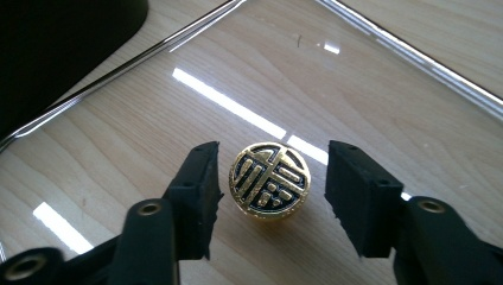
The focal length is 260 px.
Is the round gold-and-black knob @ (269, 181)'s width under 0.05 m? yes
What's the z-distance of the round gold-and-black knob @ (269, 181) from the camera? about 0.105 m
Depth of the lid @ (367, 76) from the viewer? about 0.157 m
